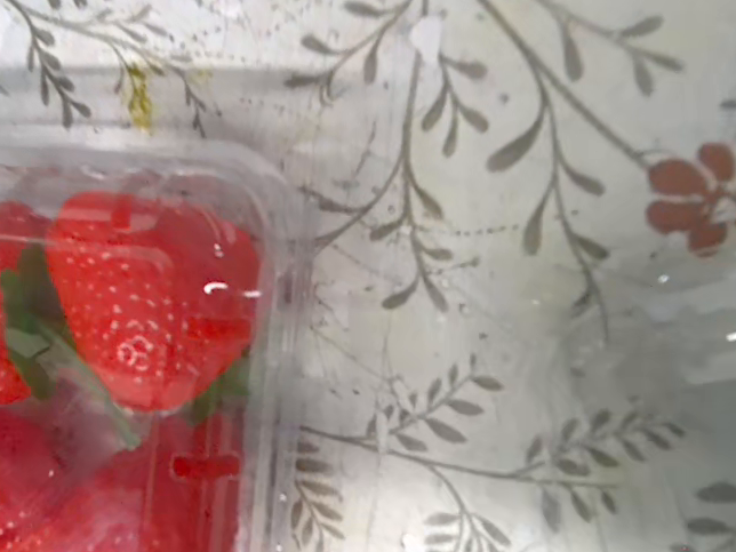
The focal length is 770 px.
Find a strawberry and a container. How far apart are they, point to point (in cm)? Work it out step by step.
Strawberry: at (150, 265), depth ≈ 13.8 cm
Container: at (81, 270), depth ≈ 14.2 cm
Gap in the image plane ≈ 1.3 cm
Depth gap = 14.2 − 13.8 = 0.4 cm
Straight-line distance = √(gap in the image plane² + depth gap²) = √(1.3² + 0.4²) = 1.4 cm
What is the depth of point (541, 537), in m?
0.146
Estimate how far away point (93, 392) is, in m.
0.144
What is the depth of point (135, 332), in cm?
13.7
